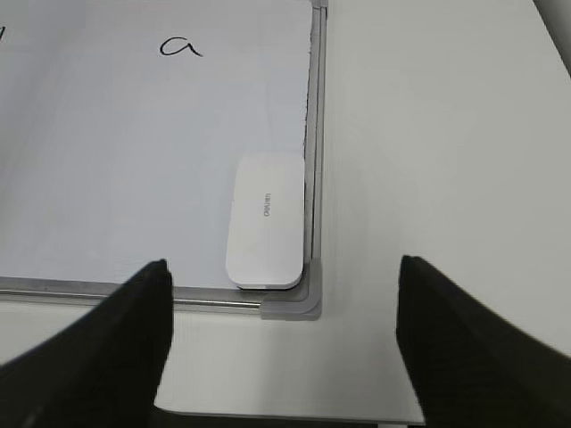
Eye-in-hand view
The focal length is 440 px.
Operator: How far back from the lens is the desk at (446, 134)?
Robot: 0.449 m
Operator: How far back from the lens is the eraser at (264, 222)?
Robot: 0.364 m
Operator: How far back from the lens is pixel (260, 292)?
Robot: 0.351 m
